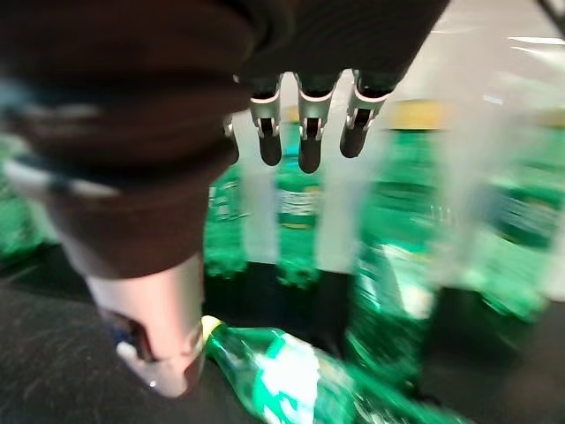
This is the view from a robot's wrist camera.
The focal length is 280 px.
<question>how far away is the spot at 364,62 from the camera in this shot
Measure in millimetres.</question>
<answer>73 millimetres</answer>
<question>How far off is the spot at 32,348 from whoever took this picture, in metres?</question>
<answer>0.254 metres</answer>
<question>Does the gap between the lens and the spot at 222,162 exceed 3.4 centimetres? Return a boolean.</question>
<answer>true</answer>
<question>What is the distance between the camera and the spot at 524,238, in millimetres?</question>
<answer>258 millimetres</answer>
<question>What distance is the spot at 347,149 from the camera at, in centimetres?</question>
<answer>16.5 centimetres</answer>
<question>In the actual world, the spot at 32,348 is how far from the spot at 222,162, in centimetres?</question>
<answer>30.8 centimetres</answer>
